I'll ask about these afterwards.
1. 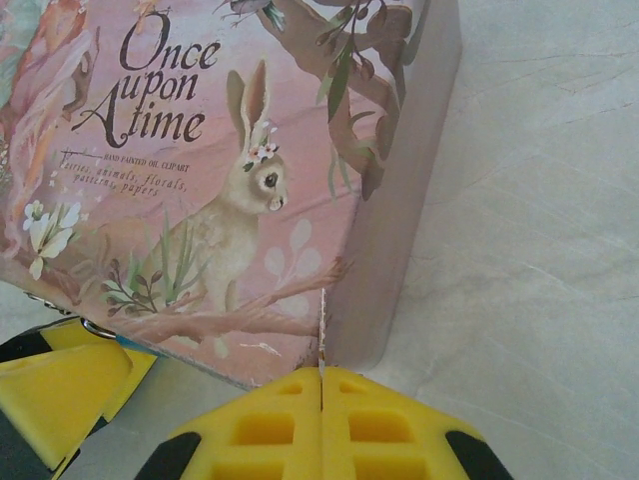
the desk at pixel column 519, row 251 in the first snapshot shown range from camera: 16.3 cm
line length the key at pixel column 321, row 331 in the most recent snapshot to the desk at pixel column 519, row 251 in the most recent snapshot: 10.7 cm
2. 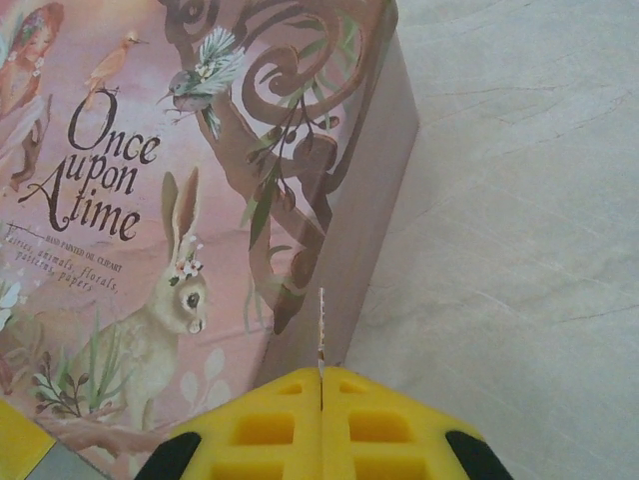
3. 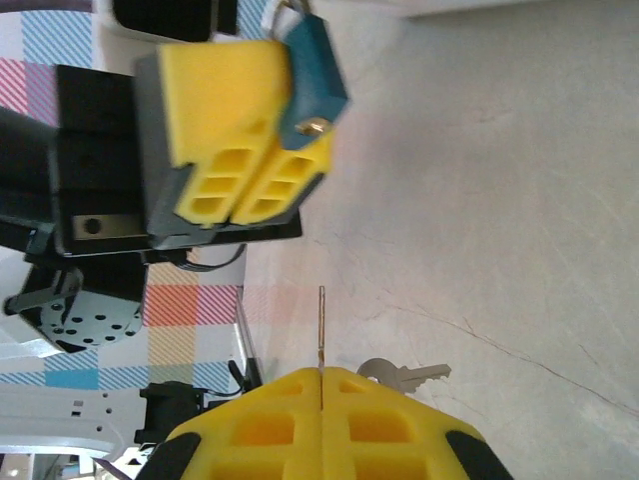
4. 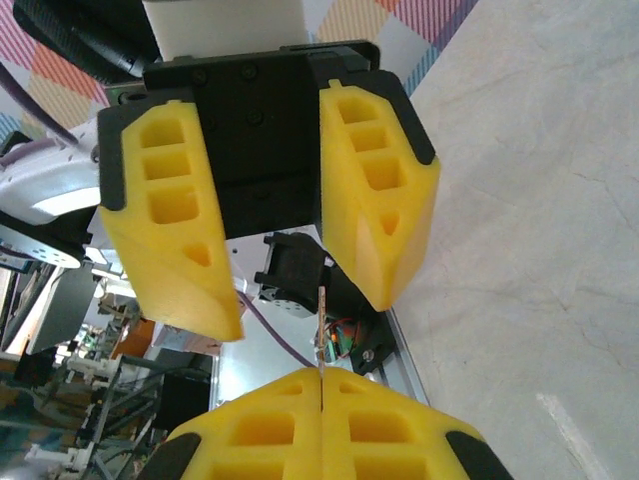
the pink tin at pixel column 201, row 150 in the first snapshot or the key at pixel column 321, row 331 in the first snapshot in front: the key
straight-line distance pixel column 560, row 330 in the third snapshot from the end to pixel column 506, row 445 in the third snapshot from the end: 5.0 cm
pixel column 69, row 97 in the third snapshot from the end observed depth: 16.9 cm
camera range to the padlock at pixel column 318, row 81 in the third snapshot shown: 9.4 cm
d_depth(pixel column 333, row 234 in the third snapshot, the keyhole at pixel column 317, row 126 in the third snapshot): 18.4 cm
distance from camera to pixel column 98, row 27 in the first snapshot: 16.9 cm
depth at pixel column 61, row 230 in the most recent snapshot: 40.0 cm
